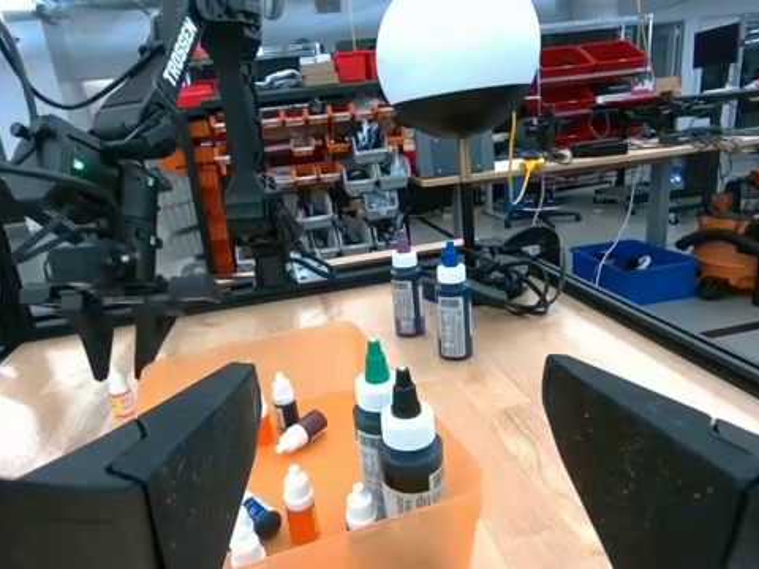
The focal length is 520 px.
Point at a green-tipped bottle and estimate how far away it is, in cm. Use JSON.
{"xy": [375, 381], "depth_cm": 27.7}
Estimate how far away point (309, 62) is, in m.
2.217
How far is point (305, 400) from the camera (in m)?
0.475
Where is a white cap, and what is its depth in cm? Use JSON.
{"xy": [298, 492], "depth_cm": 29.6}
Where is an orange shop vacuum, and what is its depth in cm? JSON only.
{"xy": [748, 239], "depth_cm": 234.2}
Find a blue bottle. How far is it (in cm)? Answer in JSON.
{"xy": [453, 283], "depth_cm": 49.1}
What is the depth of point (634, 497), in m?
0.077
